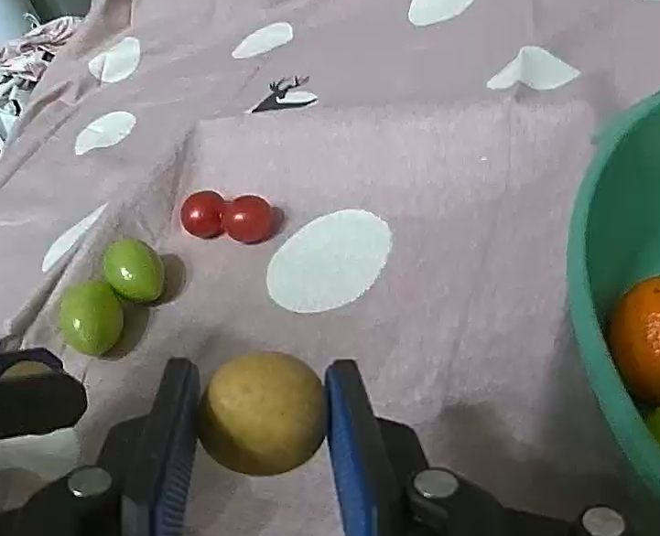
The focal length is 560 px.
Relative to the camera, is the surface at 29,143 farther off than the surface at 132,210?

yes

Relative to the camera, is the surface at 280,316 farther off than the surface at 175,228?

no

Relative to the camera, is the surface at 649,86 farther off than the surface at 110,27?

no

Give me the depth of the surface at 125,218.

about 34.3 centimeters

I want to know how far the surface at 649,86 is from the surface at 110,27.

about 62.2 centimeters

